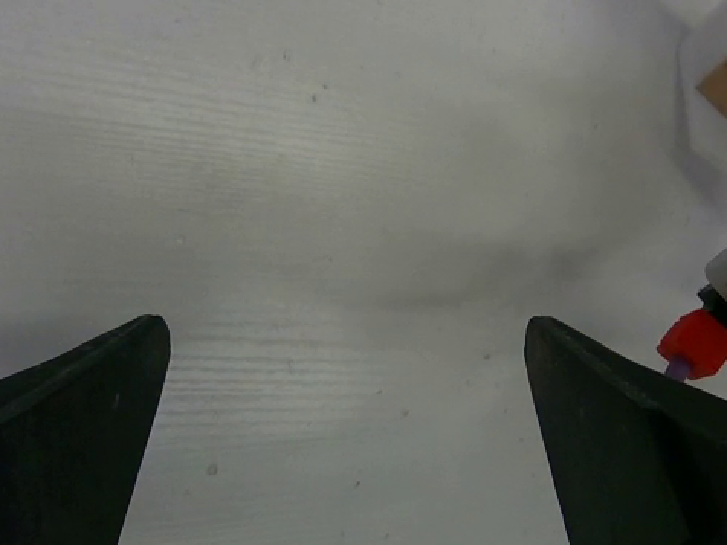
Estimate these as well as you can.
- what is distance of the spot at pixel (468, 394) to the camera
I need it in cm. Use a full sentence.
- Seen from the camera, the spot at pixel (468, 394) lies at a depth of 27.9 centimeters.
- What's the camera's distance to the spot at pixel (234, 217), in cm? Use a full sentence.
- Relative to the camera, the spot at pixel (234, 217) sits at a depth of 21.3 centimeters.
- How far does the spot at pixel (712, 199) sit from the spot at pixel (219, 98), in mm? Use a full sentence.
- The 3D distance between the spot at pixel (219, 98) and the spot at pixel (712, 199) comes to 314 millimeters.
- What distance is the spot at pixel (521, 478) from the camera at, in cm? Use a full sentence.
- Seen from the camera, the spot at pixel (521, 478) lies at a depth of 30.4 centimeters.
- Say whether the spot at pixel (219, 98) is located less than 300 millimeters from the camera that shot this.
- Yes.
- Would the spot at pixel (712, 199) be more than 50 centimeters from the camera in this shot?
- No.
